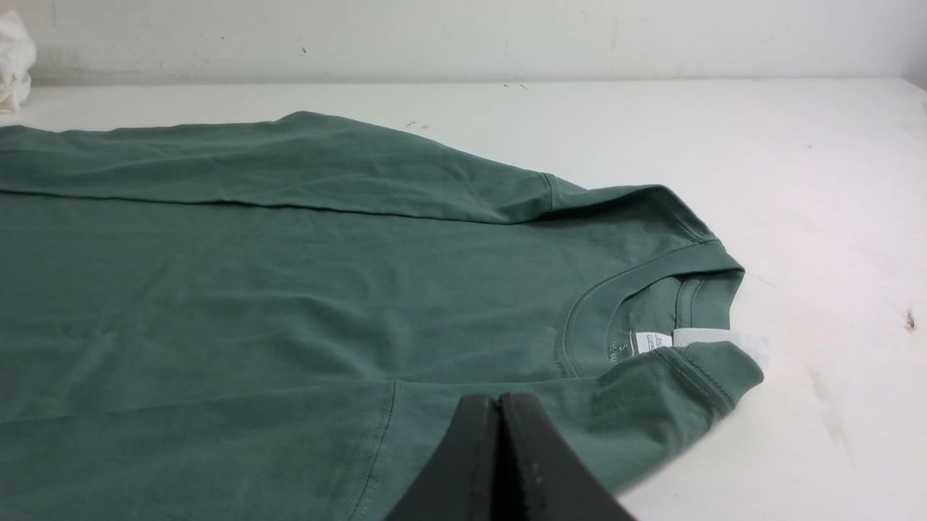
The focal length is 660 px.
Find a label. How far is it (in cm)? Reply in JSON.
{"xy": [655, 340], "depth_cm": 35.4}
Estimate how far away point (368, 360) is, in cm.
34.6
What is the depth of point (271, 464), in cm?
28.9
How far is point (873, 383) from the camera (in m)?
0.331
